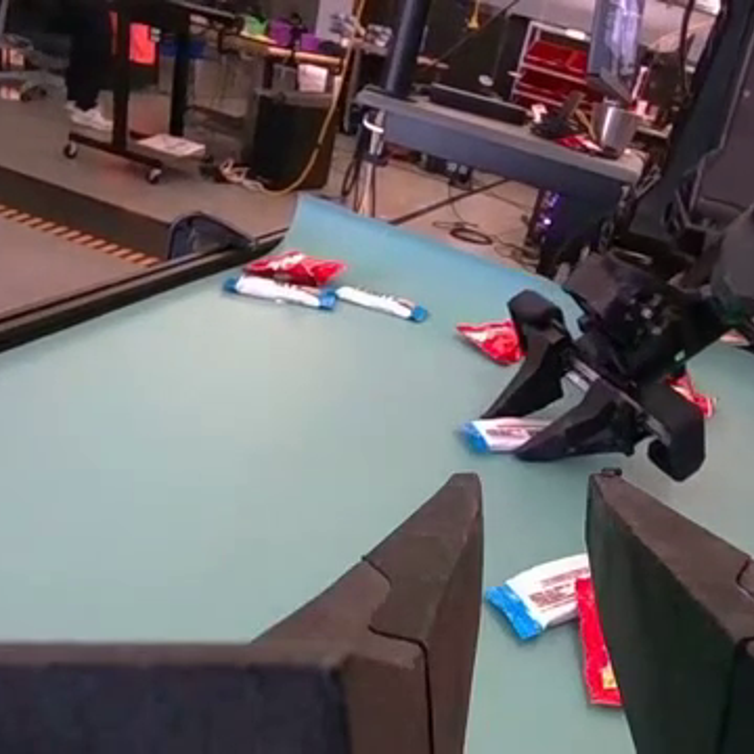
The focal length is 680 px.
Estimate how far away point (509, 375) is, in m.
0.58
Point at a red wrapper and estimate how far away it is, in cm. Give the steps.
Position in the image: (294, 269)
Edge pixels: (256, 260), (338, 276)
Span in pixels = √((338 − 256)² + (276 − 260)²) = 84 px
Physical span ≈ 8.2 cm
Depth = focal length × physical span ÷ span in pixels = 680 × 8.2 ÷ 84 = 66.4 cm
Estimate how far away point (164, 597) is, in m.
0.28
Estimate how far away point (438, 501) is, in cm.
9.4
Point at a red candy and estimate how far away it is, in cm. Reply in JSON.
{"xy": [495, 336], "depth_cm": 62.3}
